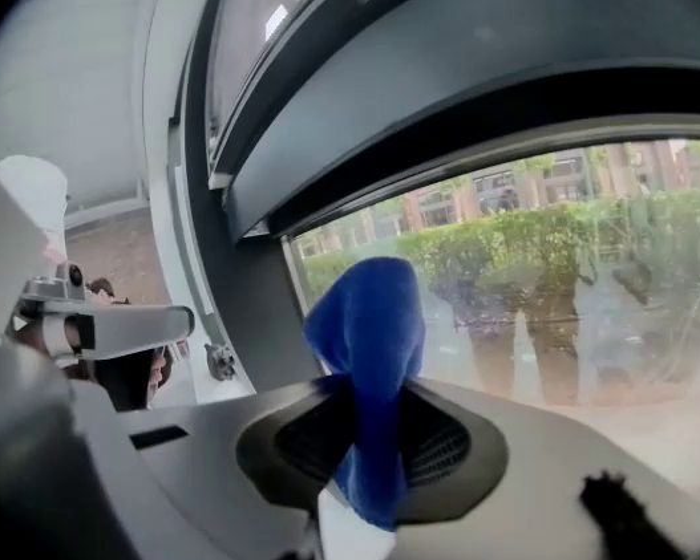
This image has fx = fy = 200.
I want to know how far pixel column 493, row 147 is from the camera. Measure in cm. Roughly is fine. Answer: 8cm
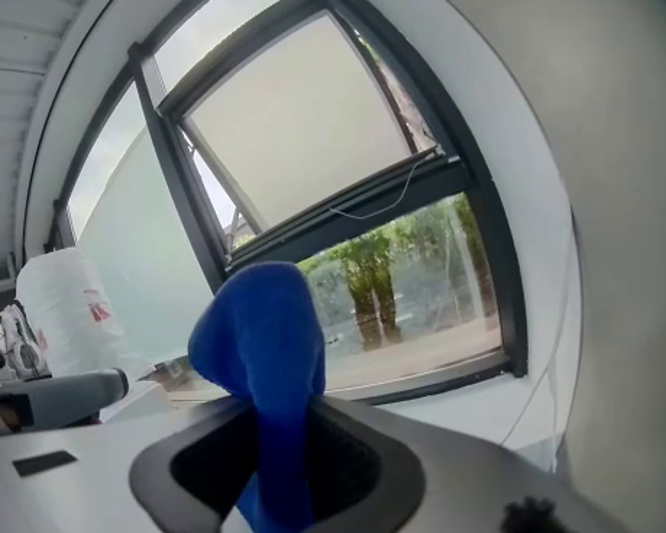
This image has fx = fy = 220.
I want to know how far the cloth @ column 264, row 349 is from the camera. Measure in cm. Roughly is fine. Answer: 8cm
